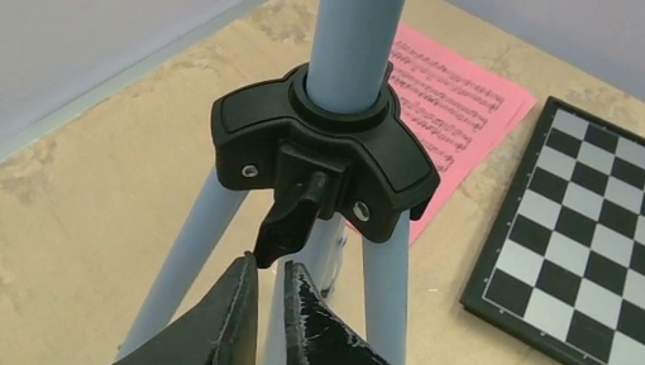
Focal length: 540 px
camera distance: pixel <350, 107> less than pixel <304, 41>? Yes or no?
yes

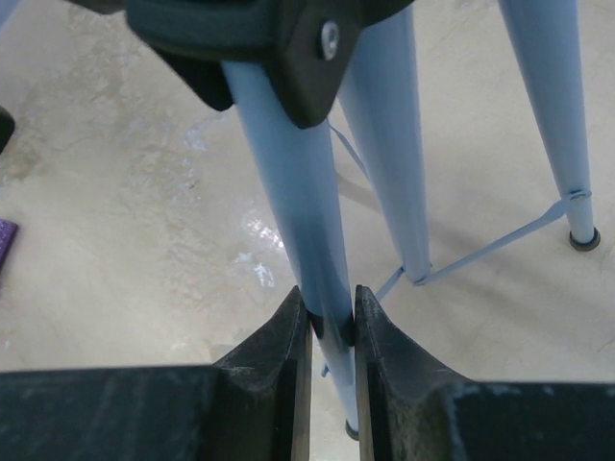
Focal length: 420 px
camera distance: pixel <359, 248> less than pixel <119, 316>? Yes or no?
yes

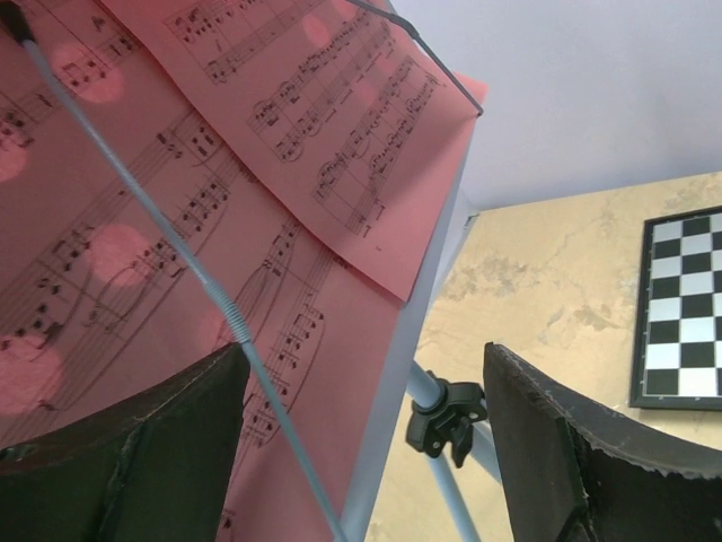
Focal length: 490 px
camera distance: pixel <362, 358> less than pixel <219, 455>? Yes or no?
no

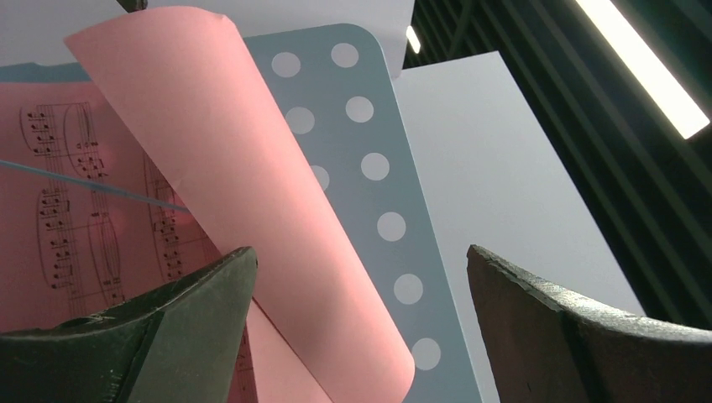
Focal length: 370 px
camera distance: pixel <153, 199> less than pixel <211, 177>? Yes or no?
no

